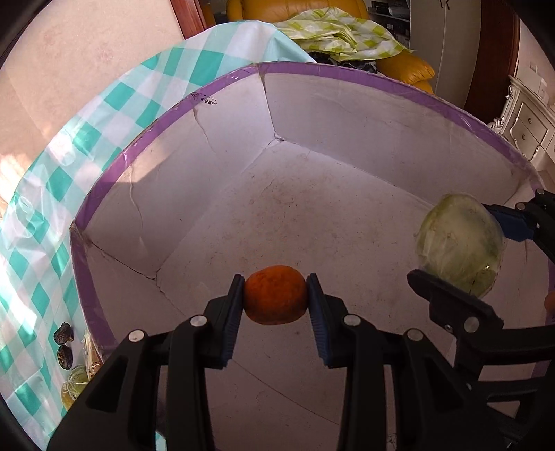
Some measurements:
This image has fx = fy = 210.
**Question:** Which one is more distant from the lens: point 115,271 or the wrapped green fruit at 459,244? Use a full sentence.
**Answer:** Comparing how far point 115,271 and the wrapped green fruit at 459,244 are from the camera, the farther is point 115,271.

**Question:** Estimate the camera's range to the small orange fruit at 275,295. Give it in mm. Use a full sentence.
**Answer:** The small orange fruit at 275,295 has a depth from the camera of 102 millimeters.

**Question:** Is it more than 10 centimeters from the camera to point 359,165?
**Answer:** yes

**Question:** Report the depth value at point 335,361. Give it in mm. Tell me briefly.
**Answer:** In camera coordinates, point 335,361 has a depth of 65 millimeters.

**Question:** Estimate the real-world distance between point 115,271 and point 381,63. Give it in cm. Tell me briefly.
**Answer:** The estimated distance from point 381,63 to point 115,271 is 113.9 centimeters.

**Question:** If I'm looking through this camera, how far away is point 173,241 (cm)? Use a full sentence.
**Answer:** Relative to the camera, point 173,241 sits at a depth of 21.2 centimeters.

